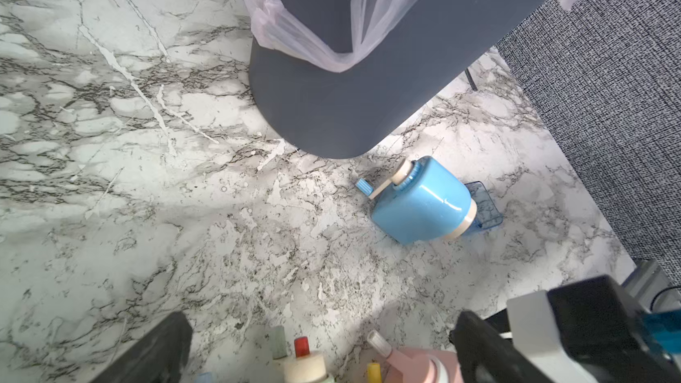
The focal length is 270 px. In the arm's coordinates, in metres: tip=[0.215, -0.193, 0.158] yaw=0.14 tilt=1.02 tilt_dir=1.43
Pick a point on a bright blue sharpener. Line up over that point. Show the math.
Bright blue sharpener: at (421, 208)
Going straight down, the gripper lands at: (242, 326)
Offset right in the image ~ 0.138 m
Offset up in the image ~ 0.088 m
Image right, in the arm's axes = (cos(yaw), sin(yaw)) = (cos(0.14), sin(0.14)) = (0.990, 0.140)
Image up, in the arm's axes = (-sin(yaw), cos(yaw)) = (-0.140, 0.990)
Move = offset right * image right + offset up * image up = 0.138 * (0.990, 0.140) + 0.088 * (-0.140, 0.990) = (0.124, 0.106) m
Goal = tip + move = (0.215, -0.193) + (0.124, 0.106) = (0.339, -0.087) m
Length of the move = sqrt(0.124**2 + 0.106**2) = 0.163 m
Already lined up (within 0.02 m)? 0.163 >= 0.02, so no
